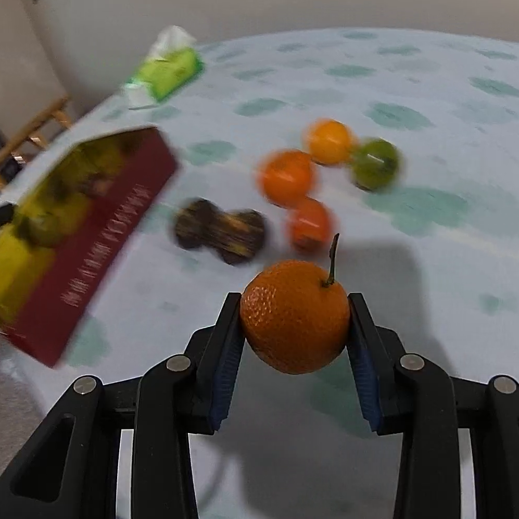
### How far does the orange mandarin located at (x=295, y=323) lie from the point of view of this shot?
Approximately 9.5 centimetres.

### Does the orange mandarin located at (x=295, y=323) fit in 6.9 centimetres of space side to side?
yes

